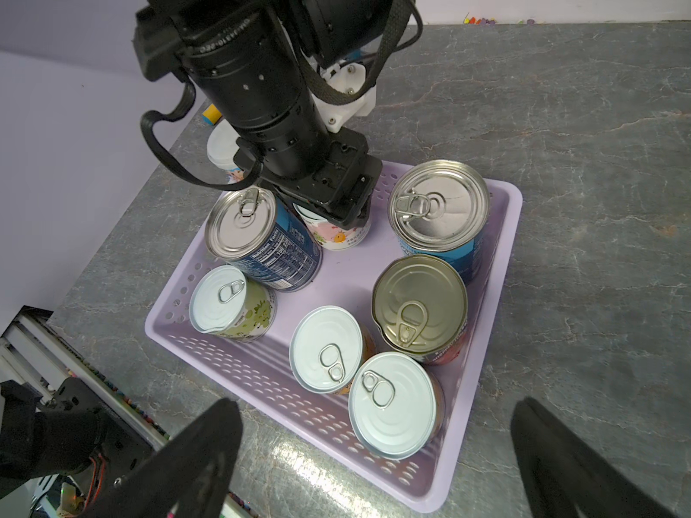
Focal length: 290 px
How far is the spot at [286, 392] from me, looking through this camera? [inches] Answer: 12.3 in
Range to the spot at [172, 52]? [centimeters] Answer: 15.4 cm
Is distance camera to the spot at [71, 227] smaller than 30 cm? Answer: Nope
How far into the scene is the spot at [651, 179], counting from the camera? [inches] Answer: 11.3 in
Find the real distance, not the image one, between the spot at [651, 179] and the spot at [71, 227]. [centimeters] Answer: 89.6 cm
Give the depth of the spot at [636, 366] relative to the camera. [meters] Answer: 0.238 m
